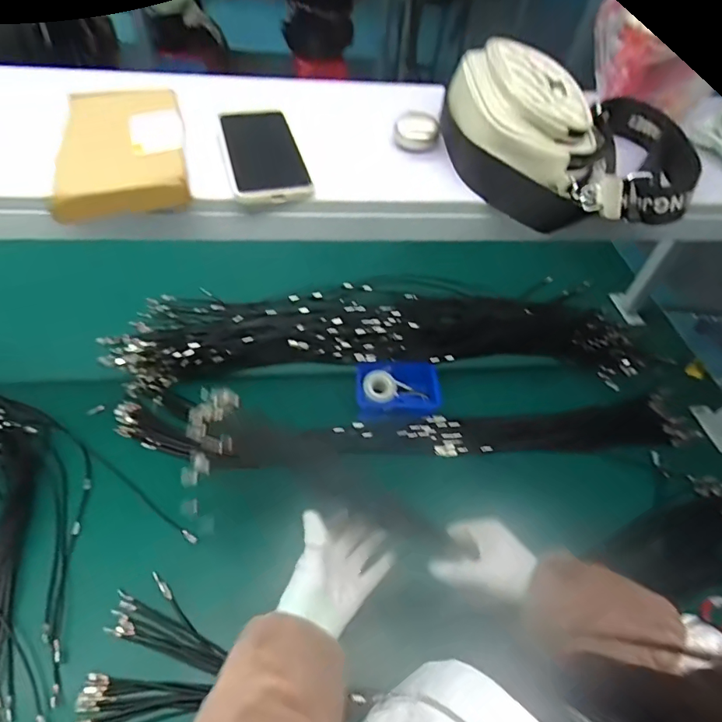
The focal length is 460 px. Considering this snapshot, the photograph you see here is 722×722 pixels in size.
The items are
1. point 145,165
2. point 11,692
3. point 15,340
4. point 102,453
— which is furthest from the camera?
point 15,340

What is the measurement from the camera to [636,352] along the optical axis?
3.021ft

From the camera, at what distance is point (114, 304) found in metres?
0.906

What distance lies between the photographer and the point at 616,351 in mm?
930

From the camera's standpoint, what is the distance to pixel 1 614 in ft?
1.888

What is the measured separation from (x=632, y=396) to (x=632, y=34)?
0.595m

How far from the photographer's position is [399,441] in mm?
777

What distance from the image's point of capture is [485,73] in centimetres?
47.8

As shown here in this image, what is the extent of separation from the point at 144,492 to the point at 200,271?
0.471 m

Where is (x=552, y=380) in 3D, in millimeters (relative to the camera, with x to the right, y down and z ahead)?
(380, 39, 904)

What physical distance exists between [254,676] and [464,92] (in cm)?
59.3

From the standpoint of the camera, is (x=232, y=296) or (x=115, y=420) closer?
(x=115, y=420)

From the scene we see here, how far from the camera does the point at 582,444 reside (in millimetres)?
843

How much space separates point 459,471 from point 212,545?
1.350 ft

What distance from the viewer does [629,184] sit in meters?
0.469

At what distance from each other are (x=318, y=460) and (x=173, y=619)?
1.015 feet

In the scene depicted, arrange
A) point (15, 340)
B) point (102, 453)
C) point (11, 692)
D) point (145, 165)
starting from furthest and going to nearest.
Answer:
1. point (15, 340)
2. point (102, 453)
3. point (11, 692)
4. point (145, 165)

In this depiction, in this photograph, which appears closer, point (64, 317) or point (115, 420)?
point (115, 420)

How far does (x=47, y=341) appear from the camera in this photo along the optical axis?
859 mm

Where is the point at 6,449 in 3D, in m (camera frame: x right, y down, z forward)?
(-0.547, 0.136, 0.703)

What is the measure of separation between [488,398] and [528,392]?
78mm

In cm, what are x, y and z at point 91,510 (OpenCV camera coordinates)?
(-40.0, 22.2, 67.6)

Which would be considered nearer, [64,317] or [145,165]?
[145,165]
